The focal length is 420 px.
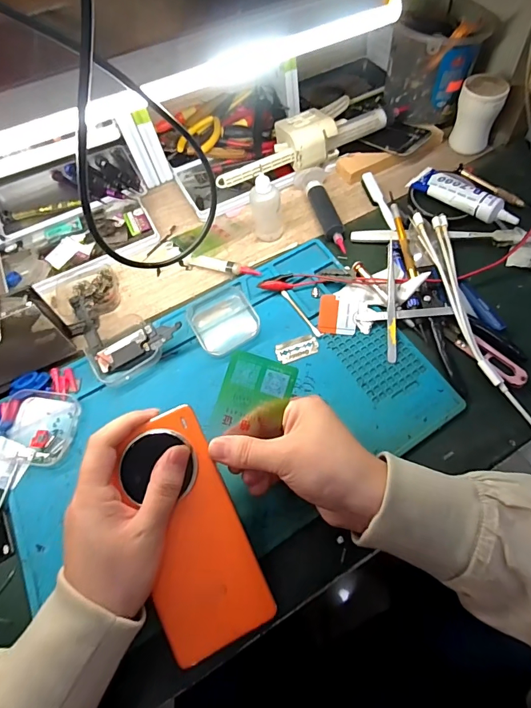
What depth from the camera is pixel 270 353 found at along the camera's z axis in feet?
1.38

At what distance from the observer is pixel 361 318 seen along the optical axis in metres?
0.42

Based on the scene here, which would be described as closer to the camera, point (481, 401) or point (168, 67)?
point (168, 67)

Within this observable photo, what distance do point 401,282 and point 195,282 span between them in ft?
0.76

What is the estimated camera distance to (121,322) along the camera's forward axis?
1.503ft

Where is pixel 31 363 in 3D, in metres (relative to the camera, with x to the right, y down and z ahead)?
(-0.226, 0.006, 0.431)

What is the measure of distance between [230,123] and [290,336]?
354mm

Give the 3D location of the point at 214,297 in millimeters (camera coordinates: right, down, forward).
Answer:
(-54, -64, 458)

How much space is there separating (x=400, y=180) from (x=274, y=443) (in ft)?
1.32

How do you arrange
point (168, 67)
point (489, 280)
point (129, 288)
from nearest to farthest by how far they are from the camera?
point (168, 67) < point (489, 280) < point (129, 288)

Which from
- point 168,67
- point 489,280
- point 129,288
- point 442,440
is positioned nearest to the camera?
point 168,67

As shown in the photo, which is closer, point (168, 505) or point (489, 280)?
point (168, 505)

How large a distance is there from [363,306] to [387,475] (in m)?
0.20

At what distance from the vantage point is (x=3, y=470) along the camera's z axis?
39.7 centimetres

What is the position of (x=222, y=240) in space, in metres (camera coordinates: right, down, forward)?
(-0.051, -0.140, 0.501)

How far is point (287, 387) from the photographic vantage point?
0.33 meters

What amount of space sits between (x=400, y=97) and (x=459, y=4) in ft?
0.43

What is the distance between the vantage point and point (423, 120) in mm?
529

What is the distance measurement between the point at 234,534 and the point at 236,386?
10.7cm

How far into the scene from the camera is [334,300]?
0.43m

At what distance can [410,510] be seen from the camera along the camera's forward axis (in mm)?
269

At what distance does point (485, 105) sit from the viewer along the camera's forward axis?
460 millimetres

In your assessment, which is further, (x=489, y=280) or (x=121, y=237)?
(x=121, y=237)
